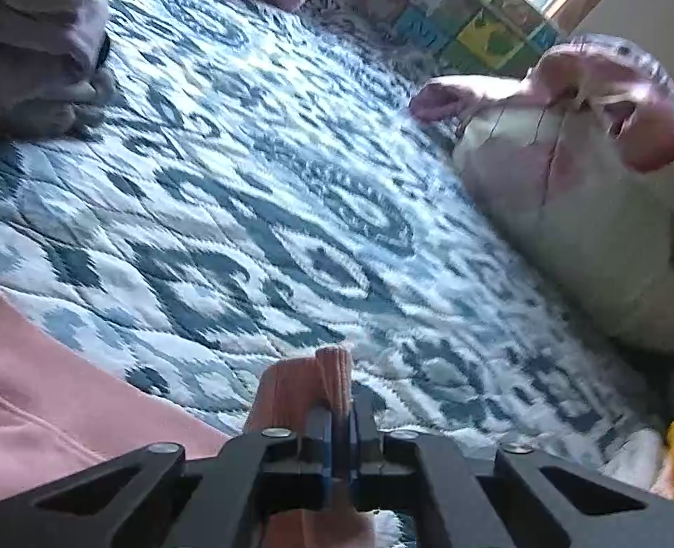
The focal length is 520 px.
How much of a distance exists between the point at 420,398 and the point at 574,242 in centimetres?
50.3

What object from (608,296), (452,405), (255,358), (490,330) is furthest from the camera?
(608,296)

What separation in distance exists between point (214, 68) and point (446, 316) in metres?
0.403

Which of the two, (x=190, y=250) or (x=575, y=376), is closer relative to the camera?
(x=190, y=250)

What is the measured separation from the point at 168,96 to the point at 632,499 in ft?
1.632

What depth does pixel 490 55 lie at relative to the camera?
1.470 m

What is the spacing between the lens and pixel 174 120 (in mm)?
439

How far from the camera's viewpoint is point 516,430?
437mm

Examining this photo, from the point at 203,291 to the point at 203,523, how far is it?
26.4 centimetres

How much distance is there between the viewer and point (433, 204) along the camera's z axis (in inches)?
28.01

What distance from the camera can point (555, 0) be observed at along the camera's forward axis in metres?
1.387

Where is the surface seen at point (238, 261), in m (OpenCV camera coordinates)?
(-0.068, -0.009, 0.358)

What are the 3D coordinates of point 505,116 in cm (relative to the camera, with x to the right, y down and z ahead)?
(30.1, -28.4, 87.3)

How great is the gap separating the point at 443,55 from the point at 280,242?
1328 mm

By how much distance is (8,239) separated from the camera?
9.69 inches

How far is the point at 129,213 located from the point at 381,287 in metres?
0.225

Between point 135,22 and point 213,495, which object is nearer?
point 213,495

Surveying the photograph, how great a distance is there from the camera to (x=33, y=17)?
243mm

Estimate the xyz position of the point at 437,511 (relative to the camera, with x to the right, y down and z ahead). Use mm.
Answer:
(16, 37, 74)

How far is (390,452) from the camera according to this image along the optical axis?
10.9 centimetres

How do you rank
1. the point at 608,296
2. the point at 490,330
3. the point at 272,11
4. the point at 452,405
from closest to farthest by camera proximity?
the point at 452,405 < the point at 490,330 < the point at 608,296 < the point at 272,11

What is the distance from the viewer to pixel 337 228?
1.568 ft

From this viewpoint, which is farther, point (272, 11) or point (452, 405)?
point (272, 11)
